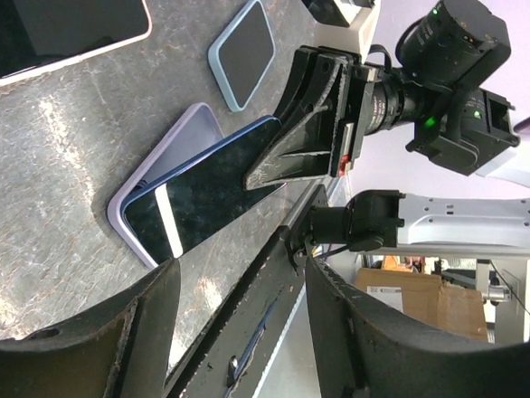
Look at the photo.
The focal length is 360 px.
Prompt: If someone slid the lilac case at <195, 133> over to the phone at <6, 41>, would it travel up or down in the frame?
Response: Up

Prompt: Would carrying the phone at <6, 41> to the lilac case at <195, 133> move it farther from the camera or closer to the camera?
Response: Farther

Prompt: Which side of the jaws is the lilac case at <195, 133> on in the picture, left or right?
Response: Left

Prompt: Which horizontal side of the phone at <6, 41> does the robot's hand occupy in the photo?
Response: Right

